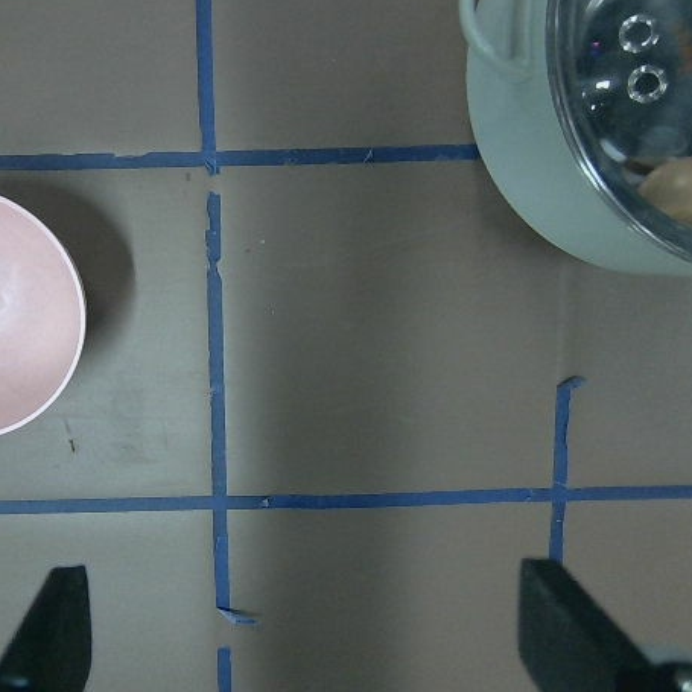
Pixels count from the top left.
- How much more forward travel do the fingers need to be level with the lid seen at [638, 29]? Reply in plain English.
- The fingertips would draw level with the lid seen at [638, 29] after a forward move of 26.8 centimeters.
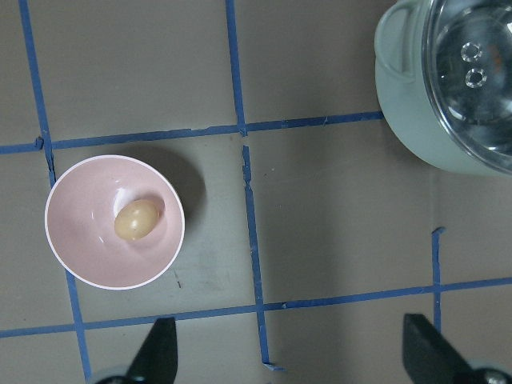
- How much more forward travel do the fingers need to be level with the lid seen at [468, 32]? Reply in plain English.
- The fingertips would draw level with the lid seen at [468, 32] after a forward move of 26.8 centimeters.
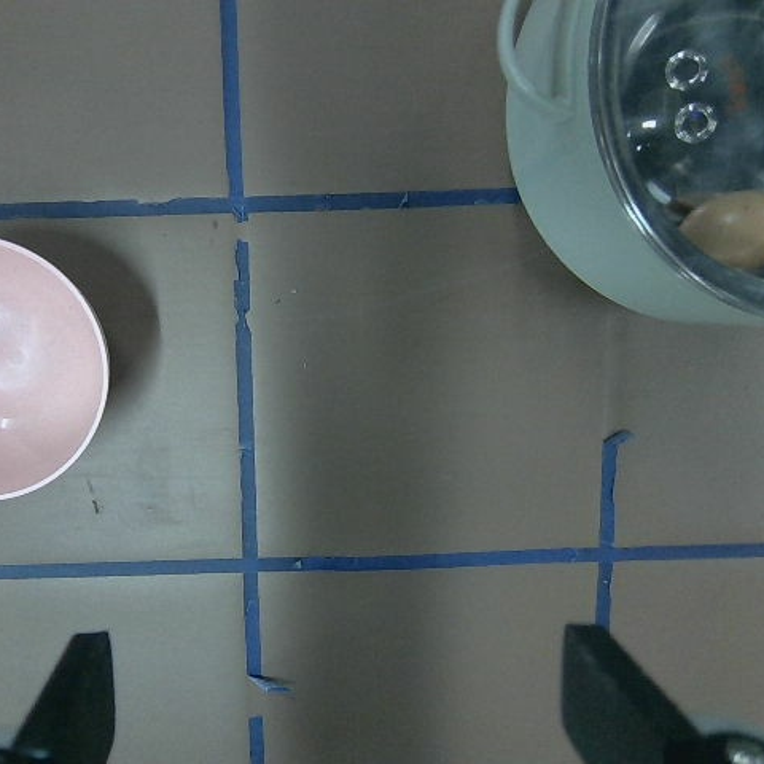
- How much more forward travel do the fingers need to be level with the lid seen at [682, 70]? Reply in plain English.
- The fingertips would draw level with the lid seen at [682, 70] after a forward move of 26.7 centimeters.
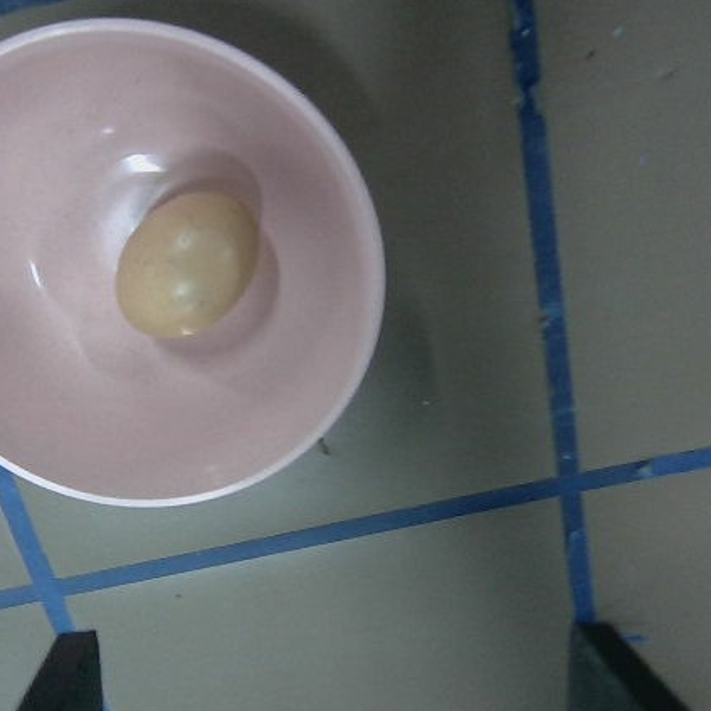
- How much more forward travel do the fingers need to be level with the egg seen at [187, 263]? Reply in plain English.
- The fingertips would draw level with the egg seen at [187, 263] after a forward move of 9.9 centimeters.
